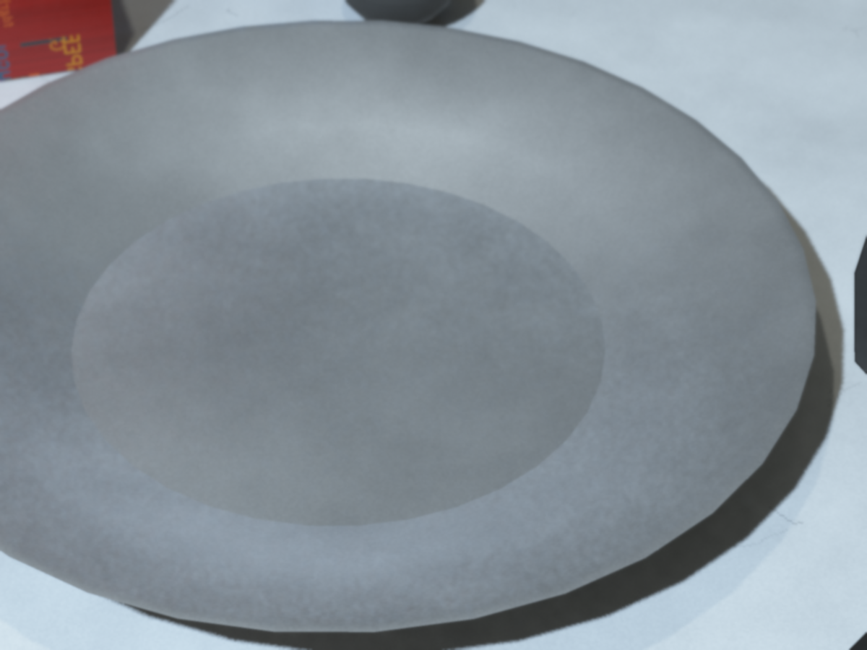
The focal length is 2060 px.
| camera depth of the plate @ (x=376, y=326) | 0.513 m. |
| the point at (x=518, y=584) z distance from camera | 0.423 m. |
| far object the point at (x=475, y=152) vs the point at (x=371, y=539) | The point at (x=475, y=152). |
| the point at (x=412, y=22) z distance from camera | 0.614 m. |
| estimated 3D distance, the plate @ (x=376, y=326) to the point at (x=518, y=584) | 0.109 m. |
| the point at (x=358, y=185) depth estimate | 0.557 m. |
